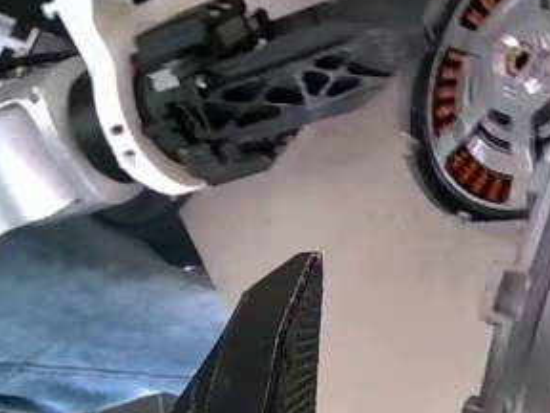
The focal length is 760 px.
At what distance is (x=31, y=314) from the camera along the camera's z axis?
2.496 feet

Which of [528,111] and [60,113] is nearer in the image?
[528,111]

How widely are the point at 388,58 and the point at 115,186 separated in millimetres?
121

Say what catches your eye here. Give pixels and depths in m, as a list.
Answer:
- grey lid (537, 371): 0.094 m

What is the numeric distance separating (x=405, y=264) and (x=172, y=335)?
663 millimetres

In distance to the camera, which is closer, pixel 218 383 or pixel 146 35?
pixel 218 383

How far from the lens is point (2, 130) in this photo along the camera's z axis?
0.921ft

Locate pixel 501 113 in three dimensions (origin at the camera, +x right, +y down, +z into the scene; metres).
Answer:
(0.059, -0.024, 0.191)

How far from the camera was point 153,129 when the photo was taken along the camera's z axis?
9.91 inches

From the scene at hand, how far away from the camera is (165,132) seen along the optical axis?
0.250 m

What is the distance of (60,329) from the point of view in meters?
0.786

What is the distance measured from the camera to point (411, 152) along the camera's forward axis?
21.8 cm

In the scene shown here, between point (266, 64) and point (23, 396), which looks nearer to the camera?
point (266, 64)

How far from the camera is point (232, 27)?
246mm

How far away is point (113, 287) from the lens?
822 millimetres

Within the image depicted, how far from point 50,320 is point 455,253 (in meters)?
0.616

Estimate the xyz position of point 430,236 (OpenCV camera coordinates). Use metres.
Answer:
(0.051, 0.010, 0.243)

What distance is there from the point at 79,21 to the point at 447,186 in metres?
0.131
